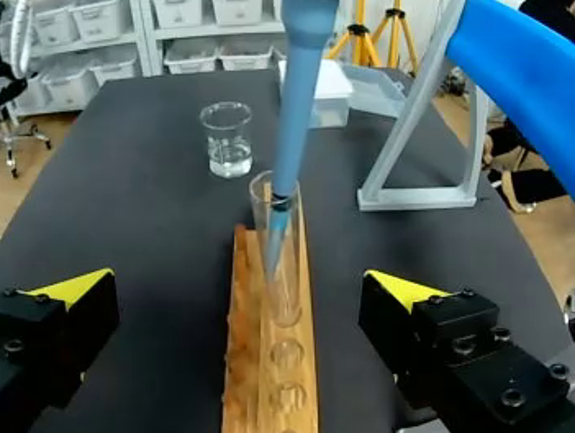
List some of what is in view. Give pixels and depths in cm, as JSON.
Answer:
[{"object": "test tube", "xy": [279, 248], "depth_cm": 16.9}]

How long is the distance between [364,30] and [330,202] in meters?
1.507

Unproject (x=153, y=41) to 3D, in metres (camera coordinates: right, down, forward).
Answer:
(-0.731, -0.948, 1.622)

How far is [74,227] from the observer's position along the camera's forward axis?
380mm

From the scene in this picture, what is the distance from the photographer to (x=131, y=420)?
240mm

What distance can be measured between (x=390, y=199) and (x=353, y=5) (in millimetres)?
1868

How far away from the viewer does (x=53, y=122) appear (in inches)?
74.87

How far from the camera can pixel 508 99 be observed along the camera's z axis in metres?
0.193

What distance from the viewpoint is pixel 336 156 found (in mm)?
491

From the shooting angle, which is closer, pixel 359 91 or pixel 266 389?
pixel 266 389

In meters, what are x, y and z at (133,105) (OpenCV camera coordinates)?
(-0.292, -0.205, 0.587)

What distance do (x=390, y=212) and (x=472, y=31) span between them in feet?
0.776

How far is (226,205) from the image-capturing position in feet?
1.384

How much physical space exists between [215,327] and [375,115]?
1.443 ft

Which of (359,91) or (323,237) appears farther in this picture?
(359,91)

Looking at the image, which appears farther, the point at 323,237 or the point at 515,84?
the point at 323,237

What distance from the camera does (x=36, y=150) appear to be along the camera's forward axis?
1685mm

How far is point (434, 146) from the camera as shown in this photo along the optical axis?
51.3 cm
